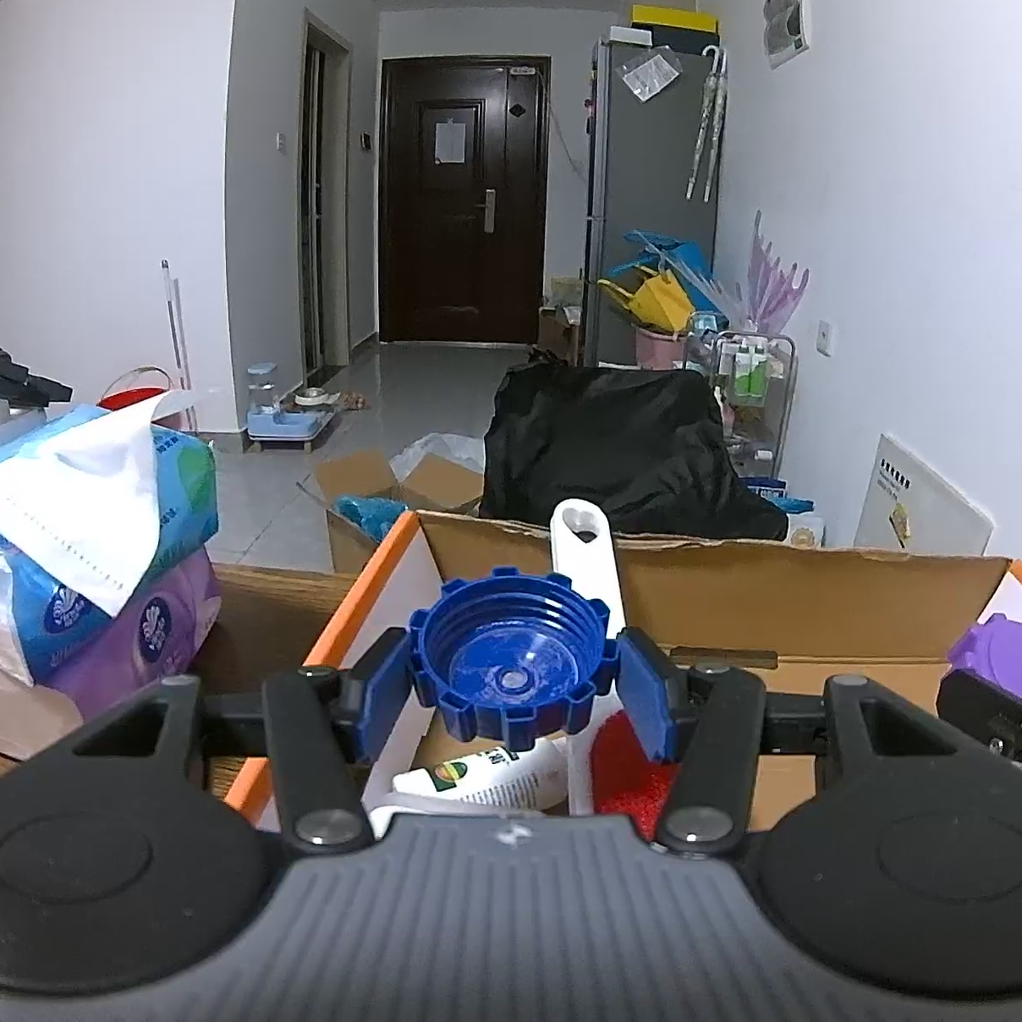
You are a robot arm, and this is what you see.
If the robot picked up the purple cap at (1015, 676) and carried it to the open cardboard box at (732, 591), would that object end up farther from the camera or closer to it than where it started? Farther
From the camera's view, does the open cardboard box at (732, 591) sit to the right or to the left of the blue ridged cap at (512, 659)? Right
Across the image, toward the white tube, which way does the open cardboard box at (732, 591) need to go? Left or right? Left
